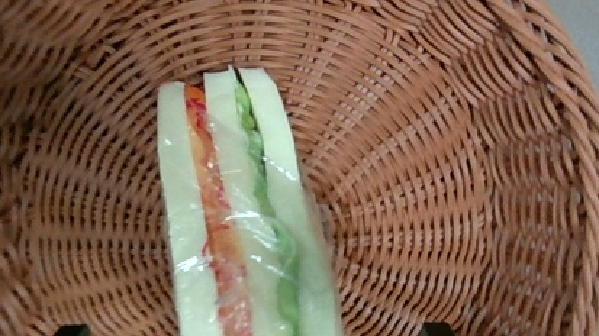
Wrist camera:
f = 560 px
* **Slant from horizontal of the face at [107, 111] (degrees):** 1 degree
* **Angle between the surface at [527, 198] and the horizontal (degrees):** 60 degrees
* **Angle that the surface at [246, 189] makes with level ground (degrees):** 42 degrees
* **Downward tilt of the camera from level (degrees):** 74 degrees
